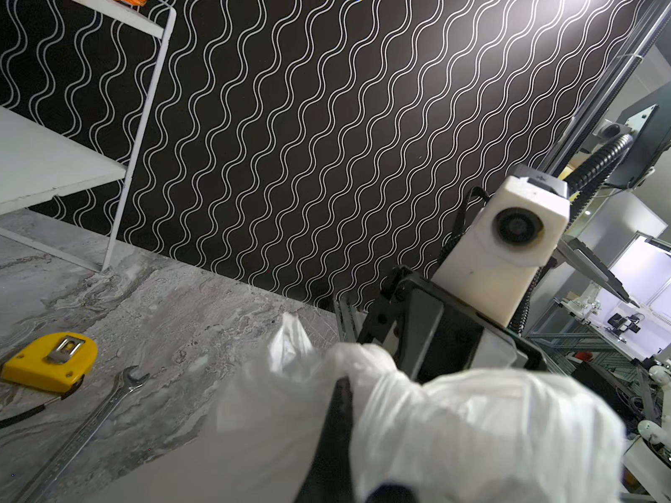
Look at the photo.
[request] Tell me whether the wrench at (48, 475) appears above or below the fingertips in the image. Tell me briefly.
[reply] In the image, the wrench at (48, 475) is below the fingertips.
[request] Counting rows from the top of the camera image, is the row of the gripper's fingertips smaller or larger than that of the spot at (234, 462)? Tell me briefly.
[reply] The row number is smaller for the gripper's fingertips.
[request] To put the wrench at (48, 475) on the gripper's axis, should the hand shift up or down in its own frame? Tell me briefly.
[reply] Move the gripper down.
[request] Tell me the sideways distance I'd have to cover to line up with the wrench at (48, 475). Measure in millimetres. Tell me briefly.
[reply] 258 mm left to line up with the wrench at (48, 475).
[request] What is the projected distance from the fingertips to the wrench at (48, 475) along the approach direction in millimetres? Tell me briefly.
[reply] Roughly 68 mm.
